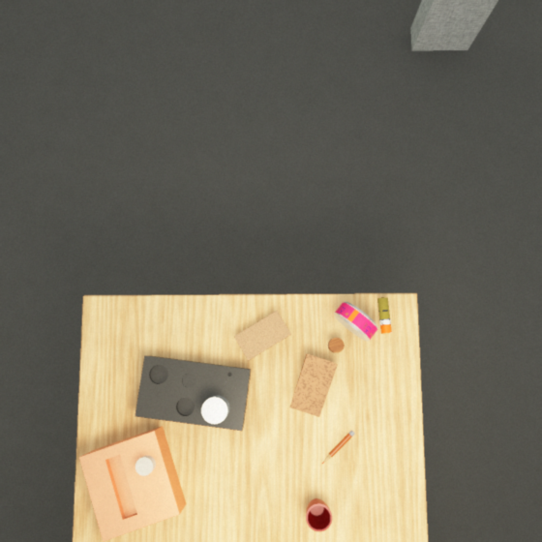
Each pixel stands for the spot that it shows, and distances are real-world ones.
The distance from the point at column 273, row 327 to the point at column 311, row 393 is 0.146 meters.
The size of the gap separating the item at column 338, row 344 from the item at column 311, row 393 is 0.019 meters.
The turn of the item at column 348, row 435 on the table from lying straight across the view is 44°.
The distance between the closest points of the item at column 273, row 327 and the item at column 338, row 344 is 0.075 meters.
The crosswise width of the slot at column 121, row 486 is 0.028 meters.
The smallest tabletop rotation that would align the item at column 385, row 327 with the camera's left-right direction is 85°.
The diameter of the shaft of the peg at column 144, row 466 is 0.031 meters.
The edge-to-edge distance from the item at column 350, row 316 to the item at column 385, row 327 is 0.018 meters.
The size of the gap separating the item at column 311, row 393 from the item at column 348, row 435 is 0.059 meters.
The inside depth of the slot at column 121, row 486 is 0.018 meters.
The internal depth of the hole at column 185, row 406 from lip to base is 0.014 meters.
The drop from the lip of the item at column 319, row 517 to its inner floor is 0.067 meters.
